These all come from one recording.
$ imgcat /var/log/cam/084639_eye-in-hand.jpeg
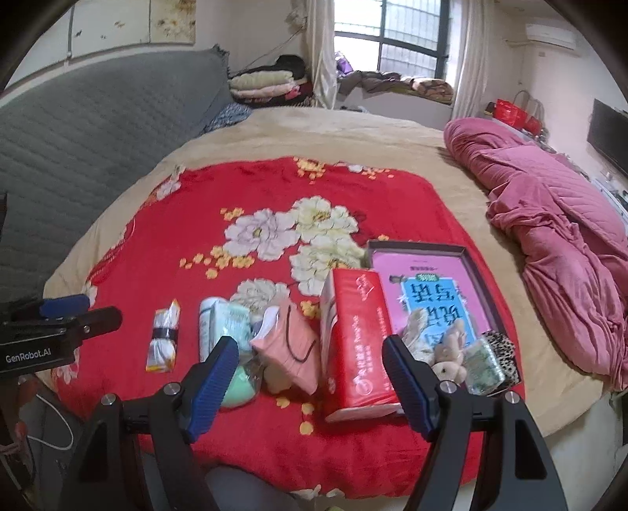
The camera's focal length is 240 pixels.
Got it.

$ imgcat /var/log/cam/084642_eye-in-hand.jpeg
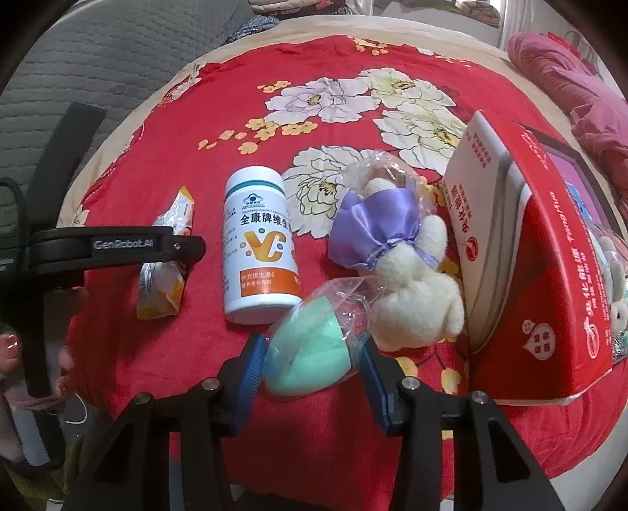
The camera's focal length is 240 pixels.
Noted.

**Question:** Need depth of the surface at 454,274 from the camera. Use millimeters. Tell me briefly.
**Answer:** The surface at 454,274 sits about 151 mm away.

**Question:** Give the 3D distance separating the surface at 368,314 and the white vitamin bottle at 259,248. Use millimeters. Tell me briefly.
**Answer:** Close to 71 mm.

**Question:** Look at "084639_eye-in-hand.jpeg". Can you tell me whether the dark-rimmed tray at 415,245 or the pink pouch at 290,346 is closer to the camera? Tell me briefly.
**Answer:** The pink pouch, by the look of it.

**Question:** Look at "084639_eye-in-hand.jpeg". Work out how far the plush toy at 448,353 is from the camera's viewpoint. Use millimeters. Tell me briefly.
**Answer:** 269 mm, roughly.

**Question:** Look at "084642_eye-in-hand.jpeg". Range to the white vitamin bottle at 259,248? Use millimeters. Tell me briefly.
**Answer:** 136 mm from the camera.

